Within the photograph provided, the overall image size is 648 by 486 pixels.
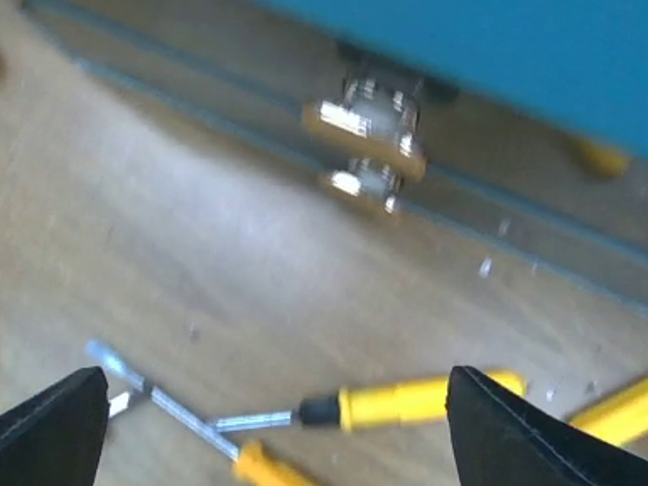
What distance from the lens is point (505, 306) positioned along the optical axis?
1.006 feet

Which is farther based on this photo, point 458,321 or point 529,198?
point 458,321

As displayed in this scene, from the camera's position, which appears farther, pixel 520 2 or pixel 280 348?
pixel 280 348

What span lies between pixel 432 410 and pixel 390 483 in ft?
0.138

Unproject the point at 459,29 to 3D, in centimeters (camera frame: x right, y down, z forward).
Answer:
(3.1, -4.9, 15.8)

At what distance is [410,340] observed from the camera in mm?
307

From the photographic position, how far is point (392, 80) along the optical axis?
0.182 metres

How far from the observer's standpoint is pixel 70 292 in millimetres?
321

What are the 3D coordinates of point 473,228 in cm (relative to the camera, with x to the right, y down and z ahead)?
(6.7, -0.6, 30.4)

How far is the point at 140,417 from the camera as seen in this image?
310 millimetres

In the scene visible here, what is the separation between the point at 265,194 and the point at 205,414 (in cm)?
10.9

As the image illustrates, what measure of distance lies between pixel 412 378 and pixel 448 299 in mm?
40

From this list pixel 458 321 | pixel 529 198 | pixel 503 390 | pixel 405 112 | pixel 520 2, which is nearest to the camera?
pixel 503 390

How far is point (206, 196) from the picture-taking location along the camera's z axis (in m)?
0.324

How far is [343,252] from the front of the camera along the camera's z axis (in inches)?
12.41

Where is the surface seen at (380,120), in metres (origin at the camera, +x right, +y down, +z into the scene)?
(0.015, -0.033, 0.185)

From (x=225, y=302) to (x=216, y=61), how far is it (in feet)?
0.398

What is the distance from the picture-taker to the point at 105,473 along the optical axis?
308 millimetres

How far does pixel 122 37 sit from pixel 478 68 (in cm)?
15.0

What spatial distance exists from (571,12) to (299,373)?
0.202 meters

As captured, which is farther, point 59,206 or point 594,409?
point 59,206

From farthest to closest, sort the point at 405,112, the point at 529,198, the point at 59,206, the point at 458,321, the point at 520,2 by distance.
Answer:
1. the point at 59,206
2. the point at 458,321
3. the point at 529,198
4. the point at 405,112
5. the point at 520,2

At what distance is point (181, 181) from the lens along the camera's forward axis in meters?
0.326
